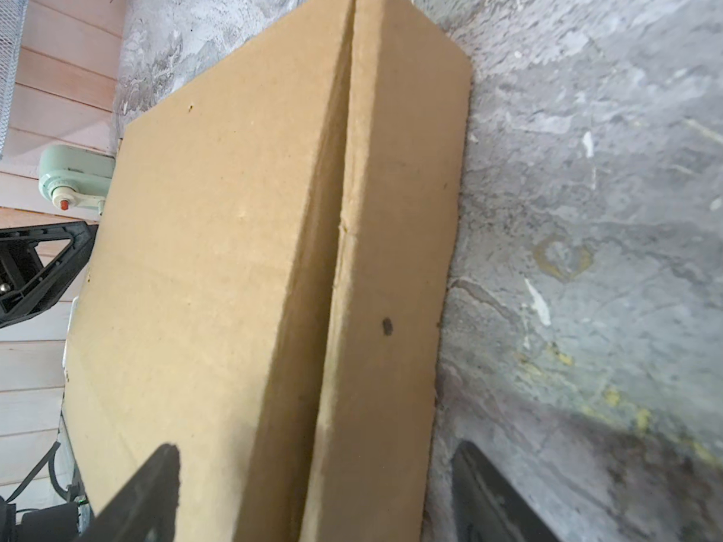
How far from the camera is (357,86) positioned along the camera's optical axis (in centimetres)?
10.2

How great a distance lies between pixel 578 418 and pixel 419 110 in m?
0.087

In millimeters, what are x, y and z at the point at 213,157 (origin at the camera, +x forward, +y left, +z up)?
(155, 62, 44)

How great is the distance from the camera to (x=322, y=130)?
0.104m

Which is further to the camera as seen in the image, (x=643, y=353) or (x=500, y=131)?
(x=500, y=131)

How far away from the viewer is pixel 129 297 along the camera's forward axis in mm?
204

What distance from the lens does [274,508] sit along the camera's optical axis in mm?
107

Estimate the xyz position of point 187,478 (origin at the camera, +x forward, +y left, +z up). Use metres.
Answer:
(0.124, 0.055, -0.060)

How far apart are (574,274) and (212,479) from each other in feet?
0.371

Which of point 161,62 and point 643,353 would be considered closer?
point 643,353

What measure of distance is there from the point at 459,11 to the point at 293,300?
115 mm

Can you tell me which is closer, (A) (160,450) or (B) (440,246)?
(A) (160,450)

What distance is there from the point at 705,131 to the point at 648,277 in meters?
0.032

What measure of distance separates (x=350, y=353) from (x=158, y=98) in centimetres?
42.0

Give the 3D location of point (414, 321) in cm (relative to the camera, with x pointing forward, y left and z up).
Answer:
(12.6, -1.5, -1.4)

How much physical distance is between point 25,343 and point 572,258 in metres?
0.802

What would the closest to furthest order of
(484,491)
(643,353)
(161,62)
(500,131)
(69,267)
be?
(484,491) < (643,353) < (500,131) < (69,267) < (161,62)

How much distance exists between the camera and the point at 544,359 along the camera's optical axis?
119 mm

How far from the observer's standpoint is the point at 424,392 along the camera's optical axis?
5.33 inches

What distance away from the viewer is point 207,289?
138 millimetres

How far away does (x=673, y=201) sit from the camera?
0.101 meters

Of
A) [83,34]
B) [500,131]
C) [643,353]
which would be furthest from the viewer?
[83,34]

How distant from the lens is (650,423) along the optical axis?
103 millimetres
